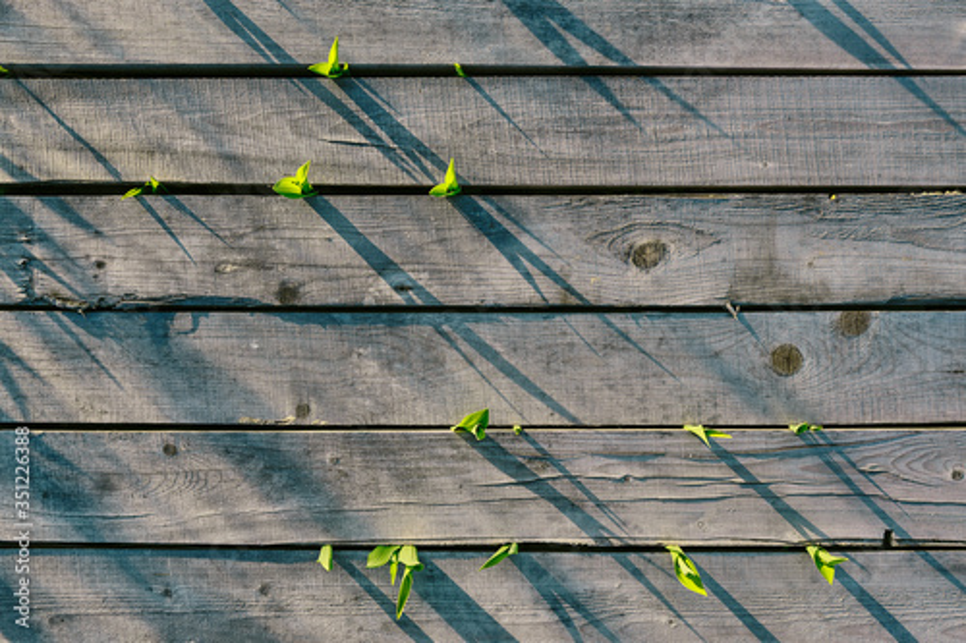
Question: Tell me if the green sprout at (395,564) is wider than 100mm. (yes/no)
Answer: no

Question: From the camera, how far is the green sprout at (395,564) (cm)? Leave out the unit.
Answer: 73.4

